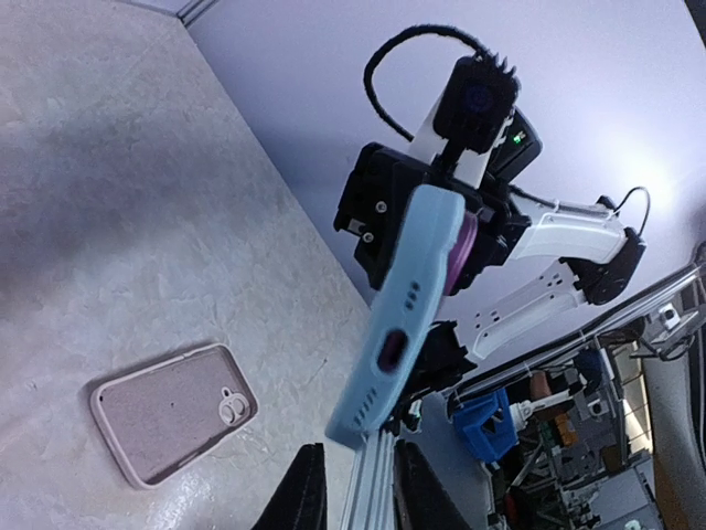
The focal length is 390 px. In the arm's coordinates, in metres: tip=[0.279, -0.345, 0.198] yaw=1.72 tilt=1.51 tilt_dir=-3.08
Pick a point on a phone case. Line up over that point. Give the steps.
Phone case: at (162, 414)
Going straight down, the gripper lands at: (82, 516)
Gap right in the picture ≈ 0.026 m
Gap up in the picture ≈ 0.097 m
Picture right, in the arm's axes = (cos(yaw), sin(yaw)) = (cos(1.72), sin(1.72)) = (-0.149, 0.989)
Picture up, in the arm's axes = (-sin(yaw), cos(yaw)) = (-0.989, -0.149)
Move = gap right × picture right + gap up × picture up = 0.026 × (-0.149, 0.989) + 0.097 × (-0.989, -0.149) = (-0.100, 0.011) m
Goal = tip + move = (0.279, -0.345) + (-0.100, 0.011) = (0.179, -0.334) m
Distance to move = √((-0.100)² + 0.011²) = 0.101 m
Already lined up (within 0.02 m)? 0.101 ≥ 0.02, so no
